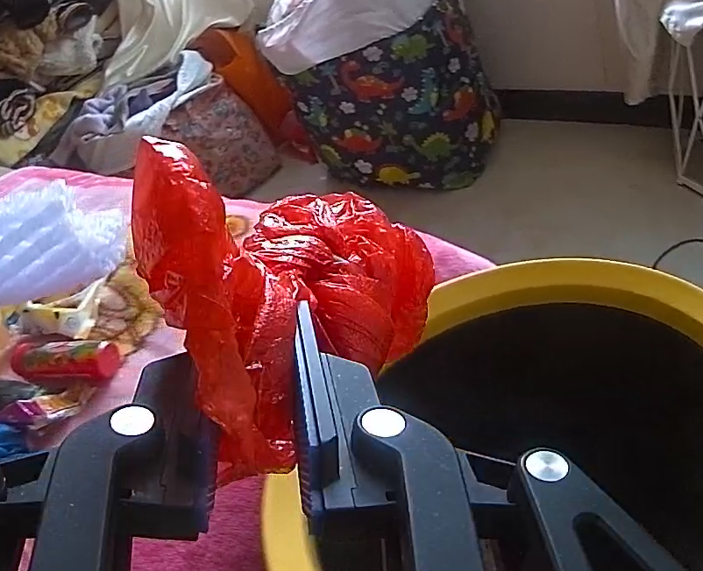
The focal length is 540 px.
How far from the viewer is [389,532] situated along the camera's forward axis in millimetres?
75

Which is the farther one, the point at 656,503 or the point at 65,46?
the point at 65,46

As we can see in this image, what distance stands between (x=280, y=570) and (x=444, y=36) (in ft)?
3.935

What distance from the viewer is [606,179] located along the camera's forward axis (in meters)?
1.222

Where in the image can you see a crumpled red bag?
(295,277)

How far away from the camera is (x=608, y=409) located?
33.1cm

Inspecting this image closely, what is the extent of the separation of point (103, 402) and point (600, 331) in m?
0.345

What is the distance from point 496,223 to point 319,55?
56.5 cm

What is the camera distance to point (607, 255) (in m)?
1.048

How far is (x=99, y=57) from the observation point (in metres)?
1.624

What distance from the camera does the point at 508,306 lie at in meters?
0.331

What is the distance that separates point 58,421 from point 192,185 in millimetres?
329

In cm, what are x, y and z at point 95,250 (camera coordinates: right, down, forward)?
(-8.5, -1.0, 16.5)

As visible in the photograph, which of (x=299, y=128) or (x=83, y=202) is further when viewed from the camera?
(x=299, y=128)

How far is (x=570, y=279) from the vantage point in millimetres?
319

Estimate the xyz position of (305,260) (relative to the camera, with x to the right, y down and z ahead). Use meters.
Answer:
(-0.012, -0.007, 0.145)

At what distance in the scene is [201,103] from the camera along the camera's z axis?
1.483m

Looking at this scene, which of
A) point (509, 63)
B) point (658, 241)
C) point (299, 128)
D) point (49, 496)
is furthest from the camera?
point (299, 128)
